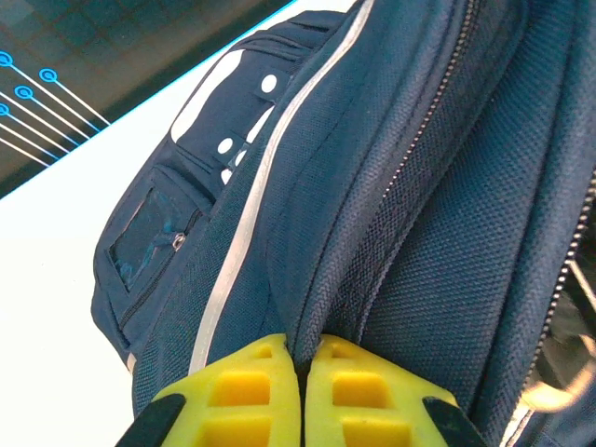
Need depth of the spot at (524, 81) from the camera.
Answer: 2.8 inches.
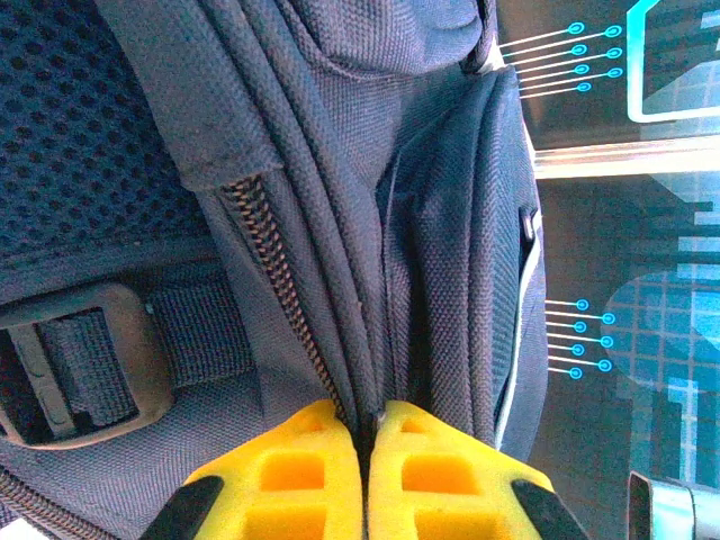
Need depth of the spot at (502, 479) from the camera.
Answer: 2.5 inches.
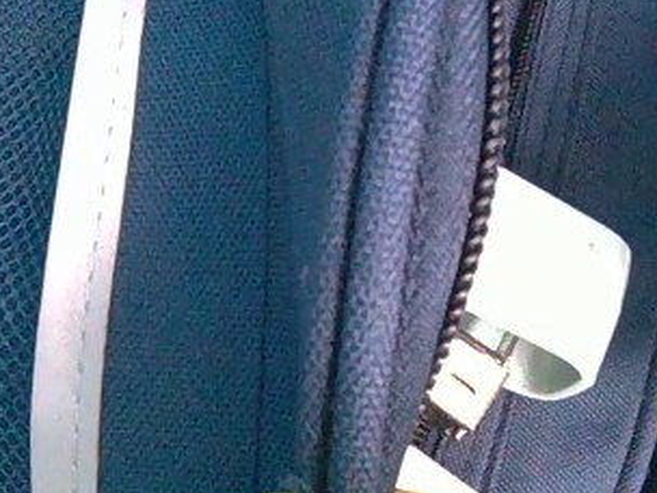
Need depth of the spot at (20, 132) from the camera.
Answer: 4.7 inches.
